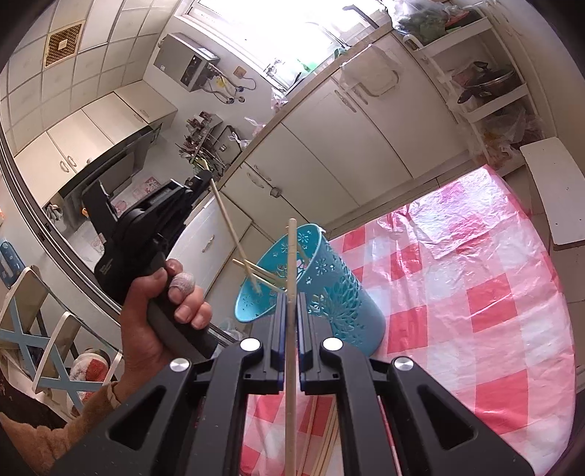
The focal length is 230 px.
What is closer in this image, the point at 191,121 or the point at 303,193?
the point at 303,193

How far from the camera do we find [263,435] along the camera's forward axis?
243mm

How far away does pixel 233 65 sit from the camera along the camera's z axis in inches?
52.39

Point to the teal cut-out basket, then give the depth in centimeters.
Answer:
[328,289], 20.4 centimeters

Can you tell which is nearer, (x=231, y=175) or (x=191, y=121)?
(x=231, y=175)

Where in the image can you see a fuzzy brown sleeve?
[67, 430]

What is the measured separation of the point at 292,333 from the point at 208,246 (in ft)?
4.329

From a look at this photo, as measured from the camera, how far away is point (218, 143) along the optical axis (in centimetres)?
176.8

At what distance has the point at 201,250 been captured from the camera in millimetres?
1288

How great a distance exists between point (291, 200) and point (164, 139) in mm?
1548

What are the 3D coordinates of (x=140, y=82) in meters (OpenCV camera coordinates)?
(-1.518, -1.581, 1.469)

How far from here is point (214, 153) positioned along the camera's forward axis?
181.6 centimetres

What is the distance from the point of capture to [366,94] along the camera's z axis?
2.731ft

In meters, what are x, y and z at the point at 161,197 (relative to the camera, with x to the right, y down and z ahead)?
(-0.117, -0.037, 0.176)

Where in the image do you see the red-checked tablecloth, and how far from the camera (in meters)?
[476,293], 0.185 meters

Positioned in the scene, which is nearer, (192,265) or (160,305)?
(160,305)

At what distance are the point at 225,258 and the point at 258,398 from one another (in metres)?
1.144

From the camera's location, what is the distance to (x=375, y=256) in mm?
373

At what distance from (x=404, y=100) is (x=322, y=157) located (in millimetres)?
531

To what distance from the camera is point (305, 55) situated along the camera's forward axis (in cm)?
121.5
